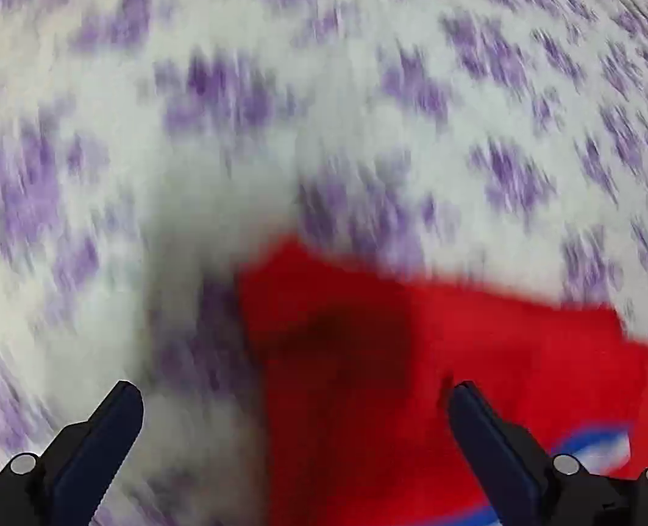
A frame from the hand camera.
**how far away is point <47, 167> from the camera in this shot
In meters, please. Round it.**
0.12 metres.

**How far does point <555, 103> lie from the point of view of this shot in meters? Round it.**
0.22 metres.

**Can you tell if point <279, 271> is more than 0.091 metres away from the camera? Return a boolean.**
True

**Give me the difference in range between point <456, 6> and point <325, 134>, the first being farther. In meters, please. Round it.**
0.05 metres.

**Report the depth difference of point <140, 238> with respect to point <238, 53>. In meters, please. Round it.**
-0.02 metres.

